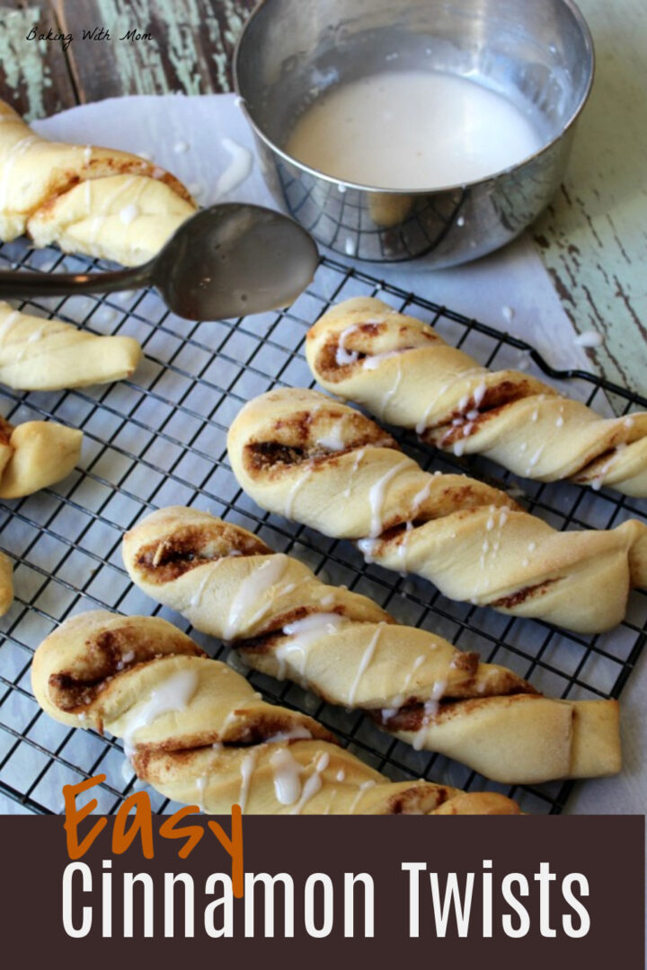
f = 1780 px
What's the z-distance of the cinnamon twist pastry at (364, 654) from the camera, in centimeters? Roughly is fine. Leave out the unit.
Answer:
51
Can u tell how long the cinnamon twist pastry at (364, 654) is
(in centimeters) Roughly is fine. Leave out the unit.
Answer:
16
